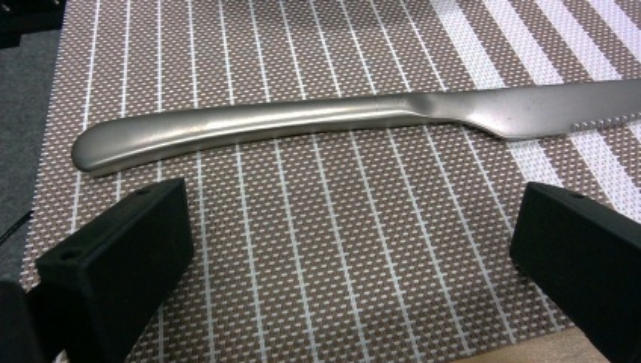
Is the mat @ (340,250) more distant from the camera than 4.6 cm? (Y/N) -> Y.
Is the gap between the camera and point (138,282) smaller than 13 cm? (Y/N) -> Y.
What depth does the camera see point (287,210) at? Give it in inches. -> The depth is 3.9 in.
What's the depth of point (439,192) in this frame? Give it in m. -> Approximately 0.103 m.
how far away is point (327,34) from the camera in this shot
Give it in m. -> It's roughly 0.132 m from the lens.
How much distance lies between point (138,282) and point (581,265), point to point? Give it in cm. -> Straight line: 8.9 cm.
